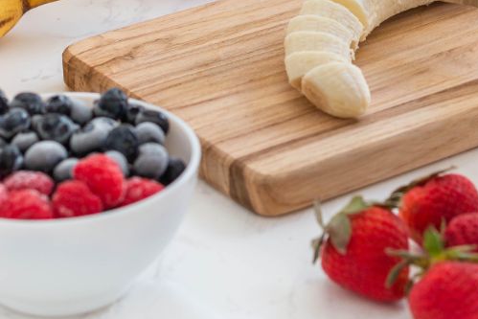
Set the gripper width for the strawberry located at [362, 250]: how wide is it (cm)? Just the number. -> 4.2
Can you measure the strawberry located at [362, 250] to the peeled banana located at [343, 35] (cm)? Just the number. -> 20.0
Pick the farther one: the strawberry located at [362, 250] or the peeled banana located at [343, 35]. -> peeled banana
depth from camera for the wooden cutting board
Use cm. Just the number. -> 106.2
